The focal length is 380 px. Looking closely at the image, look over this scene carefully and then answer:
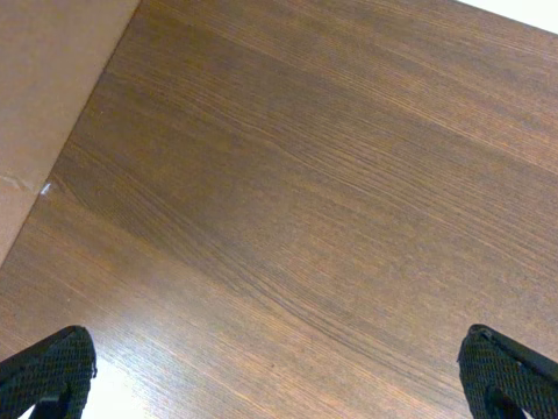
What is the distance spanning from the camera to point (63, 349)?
0.271 feet

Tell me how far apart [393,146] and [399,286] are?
0.160 metres

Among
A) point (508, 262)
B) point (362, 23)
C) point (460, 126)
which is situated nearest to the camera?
point (508, 262)

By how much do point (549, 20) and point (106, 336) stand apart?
0.638 metres

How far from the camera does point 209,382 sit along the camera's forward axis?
436 millimetres

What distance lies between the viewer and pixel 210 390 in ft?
1.425

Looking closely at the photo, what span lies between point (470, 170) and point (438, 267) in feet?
0.371

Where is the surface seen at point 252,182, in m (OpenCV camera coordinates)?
(-0.032, -0.033, 0.459)

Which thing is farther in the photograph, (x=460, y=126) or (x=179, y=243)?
(x=179, y=243)

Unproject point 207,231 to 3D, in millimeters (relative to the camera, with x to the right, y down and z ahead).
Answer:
(-87, 26, 460)

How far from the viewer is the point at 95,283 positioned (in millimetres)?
477

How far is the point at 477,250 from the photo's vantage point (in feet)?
1.328

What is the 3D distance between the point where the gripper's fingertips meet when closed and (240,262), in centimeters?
35.7

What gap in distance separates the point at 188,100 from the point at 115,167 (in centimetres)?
12.9

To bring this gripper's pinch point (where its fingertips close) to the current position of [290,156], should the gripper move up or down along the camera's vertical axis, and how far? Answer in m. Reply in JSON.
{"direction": "up", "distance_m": 0.097}

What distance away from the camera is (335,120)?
0.451 metres

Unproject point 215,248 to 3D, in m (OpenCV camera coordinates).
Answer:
(-0.076, 0.047, 0.455)

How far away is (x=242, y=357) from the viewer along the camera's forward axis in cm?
43.3

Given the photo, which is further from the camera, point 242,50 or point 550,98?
point 242,50

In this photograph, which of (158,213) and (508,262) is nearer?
(508,262)

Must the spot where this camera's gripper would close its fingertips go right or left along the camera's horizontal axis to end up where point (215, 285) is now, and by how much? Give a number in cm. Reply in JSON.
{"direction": "left", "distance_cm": 7.5}

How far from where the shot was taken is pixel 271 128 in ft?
1.521

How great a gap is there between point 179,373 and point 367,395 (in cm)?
21.7

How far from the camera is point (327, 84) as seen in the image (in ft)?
1.505

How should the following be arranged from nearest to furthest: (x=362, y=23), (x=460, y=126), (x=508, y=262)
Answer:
(x=508, y=262) < (x=460, y=126) < (x=362, y=23)

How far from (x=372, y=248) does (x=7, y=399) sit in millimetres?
389

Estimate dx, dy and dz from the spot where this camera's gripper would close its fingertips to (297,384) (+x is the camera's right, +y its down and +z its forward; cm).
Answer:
(2.0, 16.1, 32.4)
